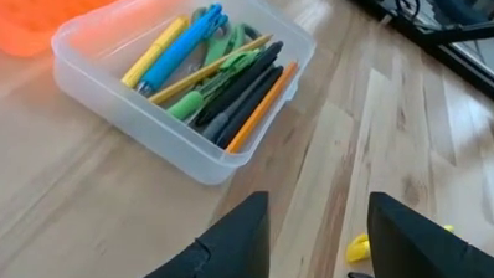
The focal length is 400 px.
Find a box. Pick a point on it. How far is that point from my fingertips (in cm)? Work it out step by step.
Where the fingertips would meet: at (325, 214), depth ≈ 11.0 cm
Box: at (102, 40), depth ≈ 27.2 cm
Ahead = object depth - fingertip depth = 27.2 - 11.0 = 16.2 cm
Right of the fingertips ≈ -13.7 cm
Down from the fingertips ≈ -9.0 cm
Distance = √(ahead² + right² + down²) = √(16.2² + (-13.7)² + (-9.0)²) = 23.0 cm
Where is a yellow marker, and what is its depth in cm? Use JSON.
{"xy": [179, 26], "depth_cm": 33.1}
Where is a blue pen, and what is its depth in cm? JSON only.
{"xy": [212, 20], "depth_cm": 34.6}
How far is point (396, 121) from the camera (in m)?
0.464
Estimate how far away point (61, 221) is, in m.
0.194
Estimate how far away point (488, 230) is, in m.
0.408
